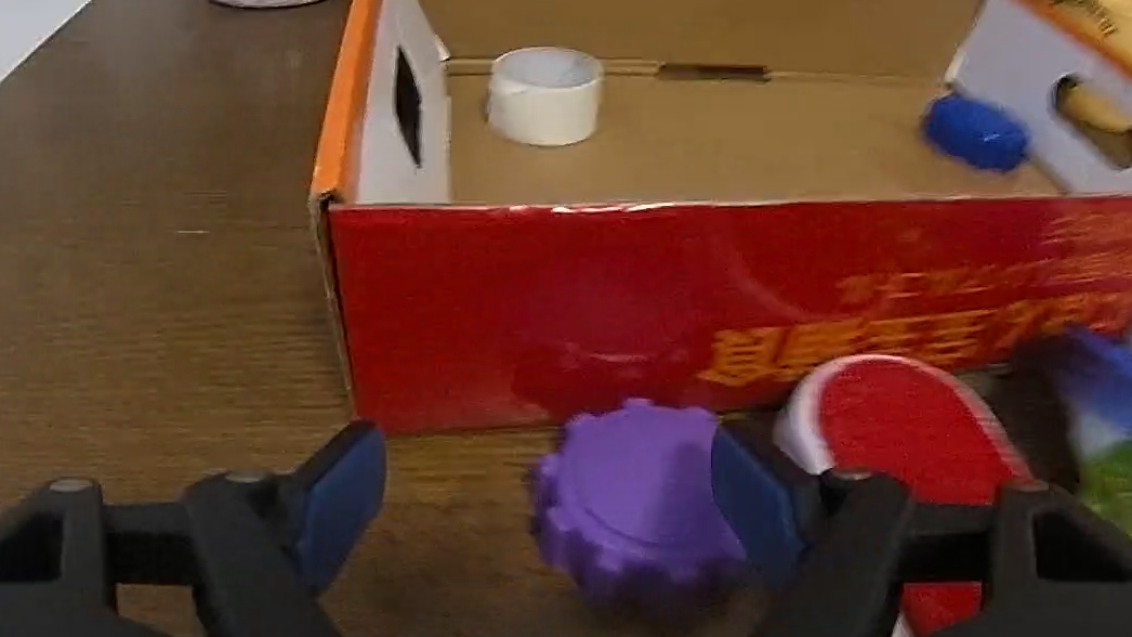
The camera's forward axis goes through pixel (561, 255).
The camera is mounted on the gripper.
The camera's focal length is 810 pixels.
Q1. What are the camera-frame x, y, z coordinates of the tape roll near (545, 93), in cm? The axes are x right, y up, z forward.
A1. [-0.1, 5.5, 31.1]

